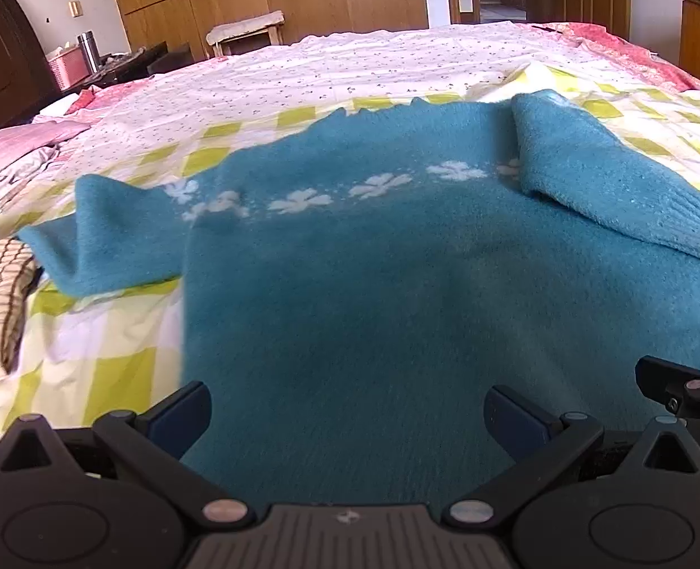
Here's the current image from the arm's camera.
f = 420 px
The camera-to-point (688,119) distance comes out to 46.7 cm.
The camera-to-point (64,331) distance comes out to 27.8 cm.
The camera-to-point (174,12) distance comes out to 177.0 cm.
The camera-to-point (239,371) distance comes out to 23.0 cm.
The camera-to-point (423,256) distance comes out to 28.7 cm.
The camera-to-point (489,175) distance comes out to 35.6 cm.
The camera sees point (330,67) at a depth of 78.5 cm.
